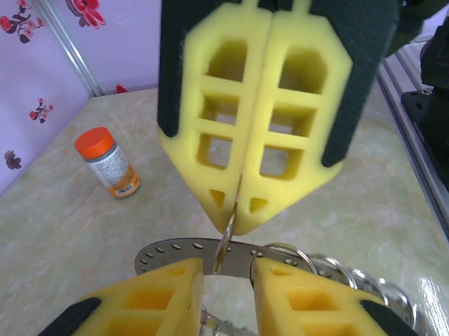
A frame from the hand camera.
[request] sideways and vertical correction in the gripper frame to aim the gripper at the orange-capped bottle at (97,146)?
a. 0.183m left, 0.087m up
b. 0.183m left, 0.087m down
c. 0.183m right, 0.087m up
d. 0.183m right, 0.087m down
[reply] b. 0.183m left, 0.087m down
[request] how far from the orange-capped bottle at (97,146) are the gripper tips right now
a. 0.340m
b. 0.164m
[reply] a. 0.340m
